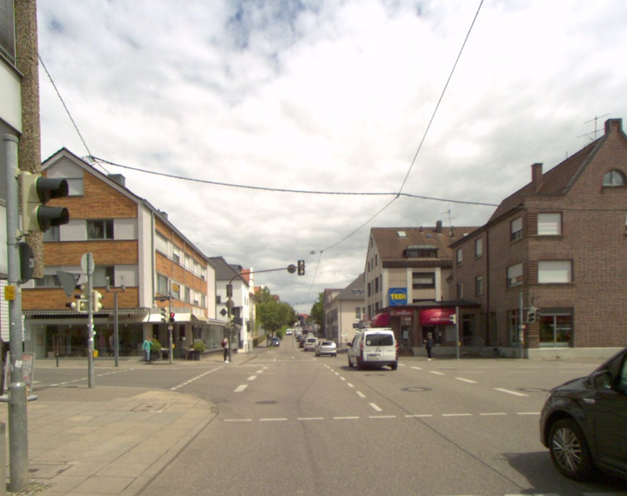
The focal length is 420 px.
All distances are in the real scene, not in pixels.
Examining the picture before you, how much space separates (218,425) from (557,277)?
25.4m

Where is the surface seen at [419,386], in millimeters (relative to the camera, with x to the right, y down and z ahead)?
(3359, 4334, 12815)

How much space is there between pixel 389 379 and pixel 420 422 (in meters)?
7.51

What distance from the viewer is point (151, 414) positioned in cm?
821

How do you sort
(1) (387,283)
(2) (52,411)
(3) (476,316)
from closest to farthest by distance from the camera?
(2) (52,411)
(3) (476,316)
(1) (387,283)

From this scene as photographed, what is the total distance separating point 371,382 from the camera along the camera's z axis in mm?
14191

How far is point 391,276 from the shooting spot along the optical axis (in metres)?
49.1

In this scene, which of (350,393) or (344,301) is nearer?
(350,393)

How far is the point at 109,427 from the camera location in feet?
22.9

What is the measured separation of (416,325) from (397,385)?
20242 mm

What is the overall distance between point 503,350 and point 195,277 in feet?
84.9

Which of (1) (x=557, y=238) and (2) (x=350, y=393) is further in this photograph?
(1) (x=557, y=238)

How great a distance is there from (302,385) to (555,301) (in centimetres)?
1969

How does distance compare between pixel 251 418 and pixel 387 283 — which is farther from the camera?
pixel 387 283

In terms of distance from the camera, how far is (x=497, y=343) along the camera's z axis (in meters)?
30.8

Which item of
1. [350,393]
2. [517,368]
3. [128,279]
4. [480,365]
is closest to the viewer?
[350,393]

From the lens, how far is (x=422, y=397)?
10667mm

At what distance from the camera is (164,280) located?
3002 cm

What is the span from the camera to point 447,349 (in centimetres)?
3237

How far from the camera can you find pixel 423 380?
14.4 meters

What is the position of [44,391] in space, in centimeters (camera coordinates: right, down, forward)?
(-803, 418, 1147)

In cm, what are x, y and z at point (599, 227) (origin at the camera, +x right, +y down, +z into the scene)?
(1730, -101, 2737)

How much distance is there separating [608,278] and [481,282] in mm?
8815
